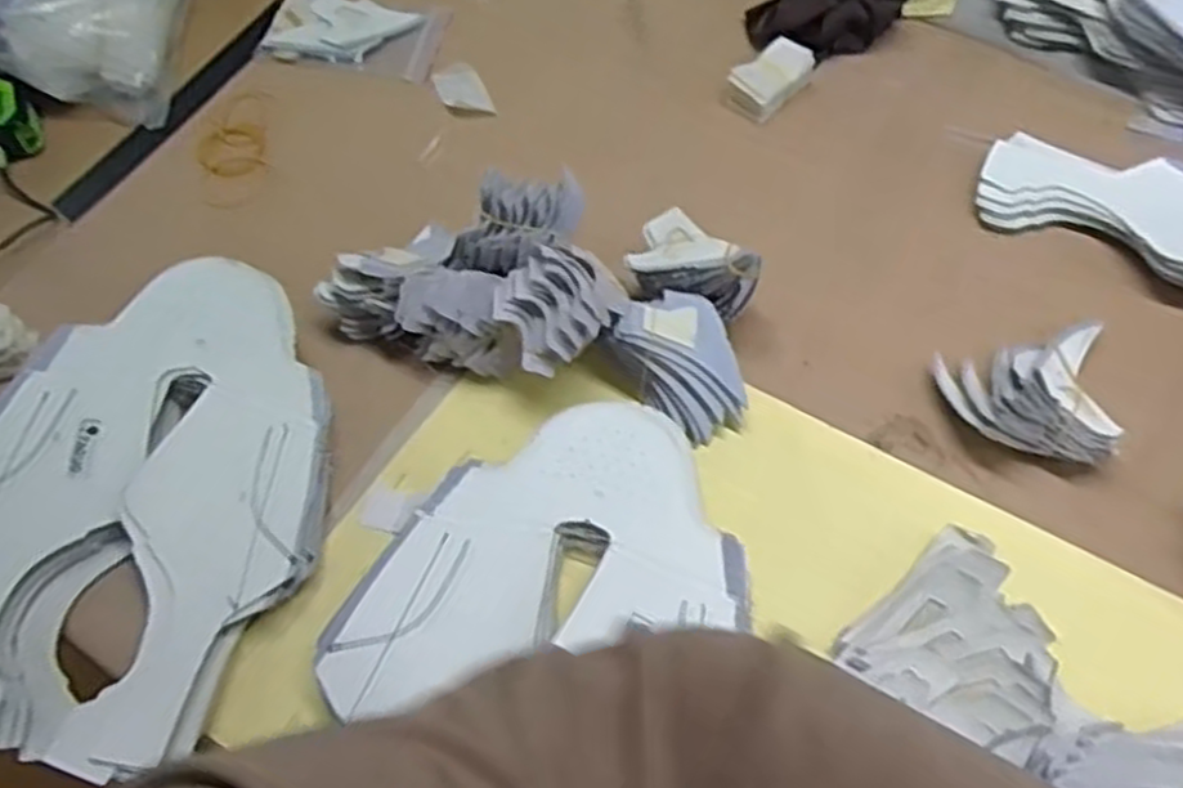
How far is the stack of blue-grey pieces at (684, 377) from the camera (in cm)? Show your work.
Opposite edges: (626, 300), (713, 438)
True size ≈ 9.2 cm
Size in the image = √((713 - 626)² + (438 - 300)²) = 163 px
Focal length ≈ 970 px
Distance = focal length · true size / size in the image = 970 · 9.2 / 163 = 54.7 cm
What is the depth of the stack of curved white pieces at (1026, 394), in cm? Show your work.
Opposite edges: (930, 365), (1121, 437)
True size ≈ 11.4 cm
Size in the image = √((1121 - 930)² + (437 - 365)²) = 204 px
Distance = focal length · true size / size in the image = 970 · 11.4 / 204 = 54.2 cm
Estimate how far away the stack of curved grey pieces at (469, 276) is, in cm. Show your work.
Opposite edges: (313, 291), (619, 291)
True size ≈ 18.0 cm
Size in the image = 619 - 313 = 306 px
Distance = focal length · true size / size in the image = 970 · 18.0 / 306 = 57.1 cm
